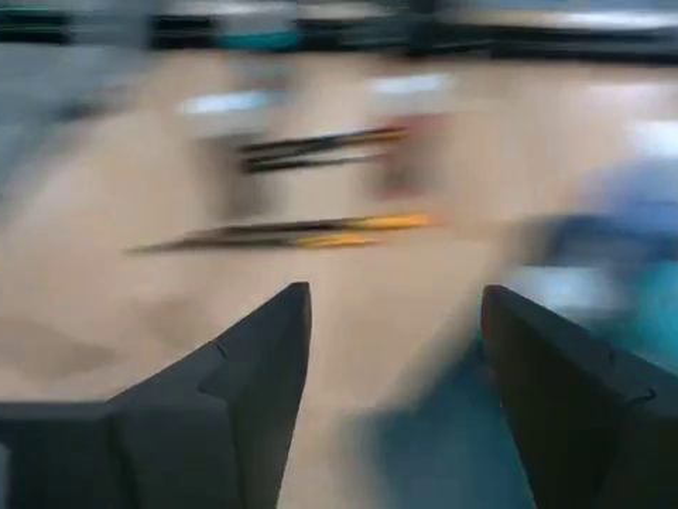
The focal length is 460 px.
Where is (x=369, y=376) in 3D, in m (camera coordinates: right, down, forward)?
(0.019, 0.076, 0.283)

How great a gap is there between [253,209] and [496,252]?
0.203 m

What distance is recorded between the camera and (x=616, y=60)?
21.80 inches

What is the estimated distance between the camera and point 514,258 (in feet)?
1.132

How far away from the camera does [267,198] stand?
0.405 meters

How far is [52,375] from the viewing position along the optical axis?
0.295m

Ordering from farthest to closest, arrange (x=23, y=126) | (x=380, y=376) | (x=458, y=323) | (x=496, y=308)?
(x=23, y=126) > (x=458, y=323) > (x=380, y=376) > (x=496, y=308)

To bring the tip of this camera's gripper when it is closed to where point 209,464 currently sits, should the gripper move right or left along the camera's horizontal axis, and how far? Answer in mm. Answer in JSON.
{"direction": "left", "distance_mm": 31}

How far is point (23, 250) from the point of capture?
1.225ft

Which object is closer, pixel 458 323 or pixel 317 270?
pixel 458 323

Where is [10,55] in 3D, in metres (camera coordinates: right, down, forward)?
(-0.463, -0.281, 0.664)

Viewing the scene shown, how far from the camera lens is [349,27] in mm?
608

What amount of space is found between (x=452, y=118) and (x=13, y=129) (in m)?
0.477

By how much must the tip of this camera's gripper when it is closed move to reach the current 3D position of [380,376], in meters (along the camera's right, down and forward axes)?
(0.010, 0.057, 0.174)

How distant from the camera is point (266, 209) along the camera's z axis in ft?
1.293

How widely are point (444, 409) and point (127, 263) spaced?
257 mm

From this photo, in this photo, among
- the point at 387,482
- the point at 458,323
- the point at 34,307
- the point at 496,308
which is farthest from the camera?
the point at 34,307

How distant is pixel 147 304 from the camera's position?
33.0 centimetres

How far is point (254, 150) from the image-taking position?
1.495 ft

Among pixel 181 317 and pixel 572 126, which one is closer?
pixel 181 317

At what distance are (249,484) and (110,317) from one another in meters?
0.295

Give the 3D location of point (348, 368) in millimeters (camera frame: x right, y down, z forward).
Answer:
(6, 72, 288)

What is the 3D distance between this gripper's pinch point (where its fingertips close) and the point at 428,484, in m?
0.167

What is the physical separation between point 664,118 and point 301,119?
39.0 cm

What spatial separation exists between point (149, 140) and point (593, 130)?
458 mm

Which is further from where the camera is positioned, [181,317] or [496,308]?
[181,317]

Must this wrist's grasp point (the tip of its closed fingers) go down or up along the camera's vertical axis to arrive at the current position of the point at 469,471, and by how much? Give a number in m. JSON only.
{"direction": "down", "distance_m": 0.097}
